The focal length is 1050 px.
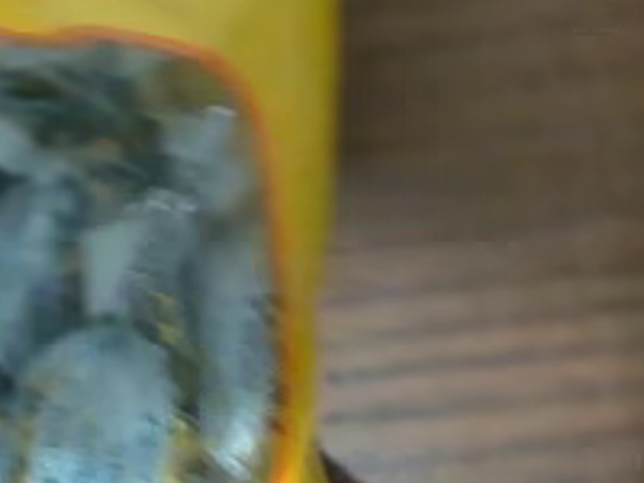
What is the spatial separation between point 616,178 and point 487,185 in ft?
0.06

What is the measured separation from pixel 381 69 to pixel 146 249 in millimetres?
49

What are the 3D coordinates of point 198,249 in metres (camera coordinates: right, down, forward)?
(-0.013, 0.001, 0.104)

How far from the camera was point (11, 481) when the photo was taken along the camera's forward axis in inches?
3.88

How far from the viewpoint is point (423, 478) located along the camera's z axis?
0.15 metres

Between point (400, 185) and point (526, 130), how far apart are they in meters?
0.02

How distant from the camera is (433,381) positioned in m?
0.15

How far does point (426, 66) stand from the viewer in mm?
140

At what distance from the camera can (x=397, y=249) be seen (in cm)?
14.3

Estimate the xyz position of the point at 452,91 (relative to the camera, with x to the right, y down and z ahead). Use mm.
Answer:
(16, -20, 141)

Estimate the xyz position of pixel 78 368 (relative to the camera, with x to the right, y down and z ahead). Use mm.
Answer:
(-24, 12, 100)

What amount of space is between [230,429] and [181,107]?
0.109 feet

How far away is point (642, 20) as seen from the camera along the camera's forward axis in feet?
0.48

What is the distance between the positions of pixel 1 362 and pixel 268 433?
29mm

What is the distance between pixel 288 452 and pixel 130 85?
4.2 cm

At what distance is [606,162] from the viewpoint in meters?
0.15

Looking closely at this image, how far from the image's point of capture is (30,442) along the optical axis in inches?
3.88

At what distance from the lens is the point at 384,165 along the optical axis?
141 millimetres
